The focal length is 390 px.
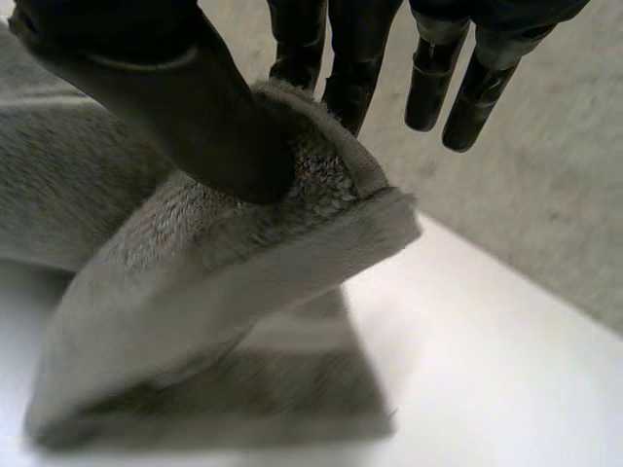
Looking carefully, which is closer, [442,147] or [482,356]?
[482,356]

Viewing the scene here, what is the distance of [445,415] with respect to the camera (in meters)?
0.291

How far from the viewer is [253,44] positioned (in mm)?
774

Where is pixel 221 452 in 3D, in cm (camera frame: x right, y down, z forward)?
(-4.7, 12.1, 20.8)

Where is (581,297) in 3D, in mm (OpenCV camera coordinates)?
(421, 103, 584)

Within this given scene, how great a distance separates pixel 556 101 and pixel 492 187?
147mm

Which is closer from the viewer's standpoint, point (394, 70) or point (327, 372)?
point (327, 372)

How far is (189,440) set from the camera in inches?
8.08

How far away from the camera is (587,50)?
0.510 m

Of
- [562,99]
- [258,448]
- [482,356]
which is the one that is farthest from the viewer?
[562,99]

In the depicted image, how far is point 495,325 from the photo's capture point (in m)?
0.444

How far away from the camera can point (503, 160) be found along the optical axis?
594 millimetres

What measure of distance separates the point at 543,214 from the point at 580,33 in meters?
0.251

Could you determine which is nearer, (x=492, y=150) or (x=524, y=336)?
(x=524, y=336)

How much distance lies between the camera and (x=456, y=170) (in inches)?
24.99

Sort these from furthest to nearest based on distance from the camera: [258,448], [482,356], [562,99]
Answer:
1. [562,99]
2. [482,356]
3. [258,448]

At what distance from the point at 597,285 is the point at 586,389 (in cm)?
23.2

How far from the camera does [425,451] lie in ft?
0.842

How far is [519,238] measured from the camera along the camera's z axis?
610 mm

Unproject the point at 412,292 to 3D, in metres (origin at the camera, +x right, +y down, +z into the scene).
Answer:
(0.119, 0.071, 0.437)

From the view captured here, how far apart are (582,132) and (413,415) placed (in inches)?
19.10

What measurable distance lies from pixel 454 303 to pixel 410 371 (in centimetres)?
16.0

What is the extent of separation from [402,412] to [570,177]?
469 millimetres
